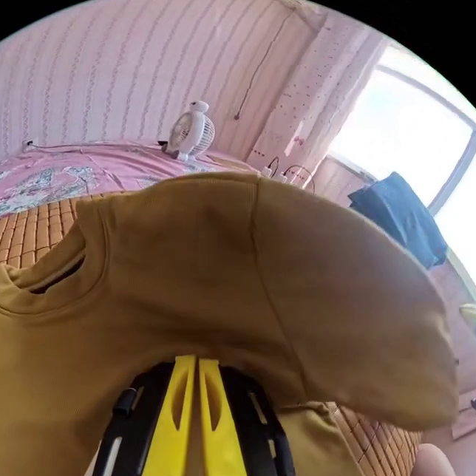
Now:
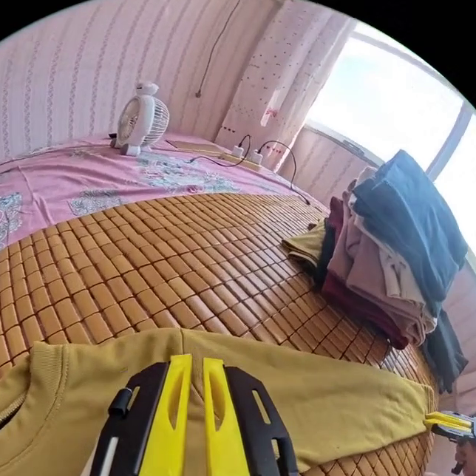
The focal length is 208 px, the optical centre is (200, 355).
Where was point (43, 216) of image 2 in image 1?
[118, 184]
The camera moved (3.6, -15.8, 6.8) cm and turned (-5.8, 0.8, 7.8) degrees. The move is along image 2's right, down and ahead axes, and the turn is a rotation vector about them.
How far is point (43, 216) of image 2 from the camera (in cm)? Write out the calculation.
Same point in image 1: (118, 184)
Lens distortion: too large to triangulate
Estimated depth ~ 27.6 cm
